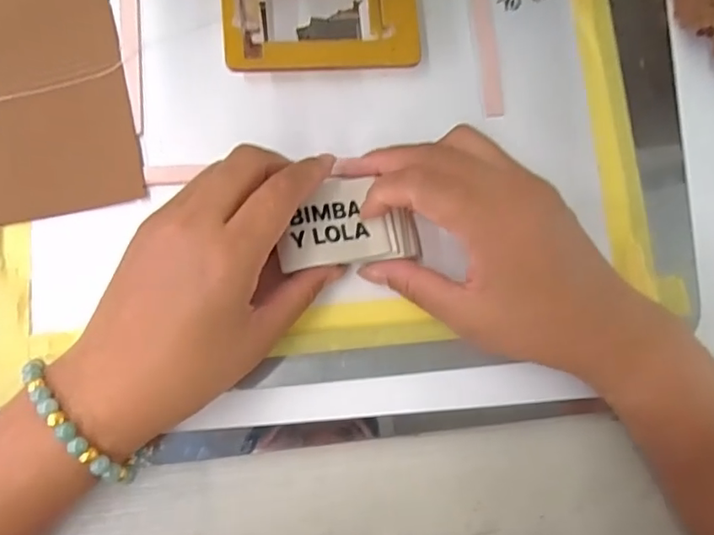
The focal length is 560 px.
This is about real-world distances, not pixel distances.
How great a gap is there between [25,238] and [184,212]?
0.106 meters

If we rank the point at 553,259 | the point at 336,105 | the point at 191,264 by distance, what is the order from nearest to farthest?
1. the point at 191,264
2. the point at 553,259
3. the point at 336,105

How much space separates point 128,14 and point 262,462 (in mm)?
256

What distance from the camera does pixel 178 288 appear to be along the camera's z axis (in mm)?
222

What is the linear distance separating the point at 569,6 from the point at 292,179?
224mm

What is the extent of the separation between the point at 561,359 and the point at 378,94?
0.175 metres

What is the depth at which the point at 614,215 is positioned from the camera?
32.7cm

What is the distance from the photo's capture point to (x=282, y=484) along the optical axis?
296 millimetres

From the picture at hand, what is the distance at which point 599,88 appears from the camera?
0.339m

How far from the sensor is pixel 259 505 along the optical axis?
29.2 cm

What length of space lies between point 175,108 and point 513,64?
199 millimetres

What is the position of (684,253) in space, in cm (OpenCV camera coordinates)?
(19.0, -0.8, 32.6)

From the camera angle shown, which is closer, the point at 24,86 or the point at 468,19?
the point at 24,86

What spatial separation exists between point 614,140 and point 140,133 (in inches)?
10.68

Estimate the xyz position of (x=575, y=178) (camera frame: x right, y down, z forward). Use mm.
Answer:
(128, -53, 330)

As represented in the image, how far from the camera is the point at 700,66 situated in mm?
350

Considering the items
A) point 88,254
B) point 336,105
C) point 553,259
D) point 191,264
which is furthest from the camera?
point 336,105

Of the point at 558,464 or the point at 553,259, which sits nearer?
the point at 553,259

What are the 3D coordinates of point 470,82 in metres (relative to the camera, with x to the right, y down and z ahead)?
(0.067, -0.109, 0.330)

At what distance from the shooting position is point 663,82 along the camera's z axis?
0.350 m

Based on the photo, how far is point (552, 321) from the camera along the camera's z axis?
252 millimetres

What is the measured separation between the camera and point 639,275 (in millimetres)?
319

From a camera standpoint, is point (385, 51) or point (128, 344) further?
point (385, 51)
